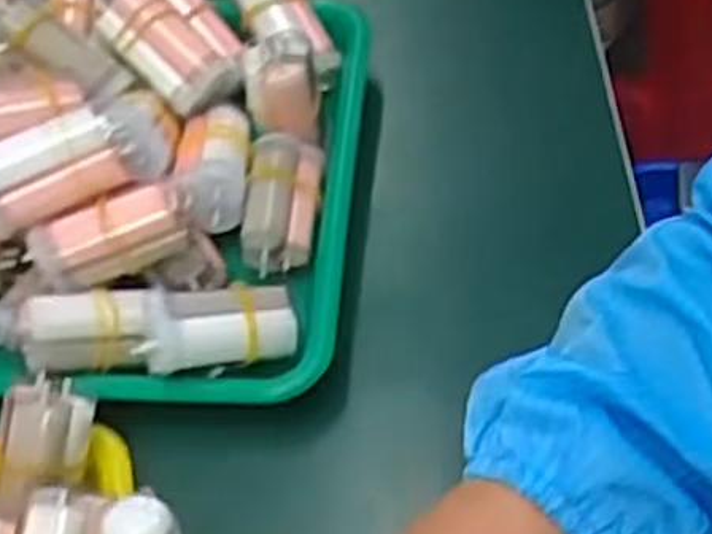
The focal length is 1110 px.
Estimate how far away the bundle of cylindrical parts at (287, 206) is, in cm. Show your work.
Edge pixels: (286, 135), (264, 278)
Real size ~ 6.9 cm
Size in pixels = sqrt((286 - 264)**2 + (278 - 135)**2) = 145 px
Distance = focal length * real size / size in pixels = 1110 * 6.9 / 145 = 52.8 cm
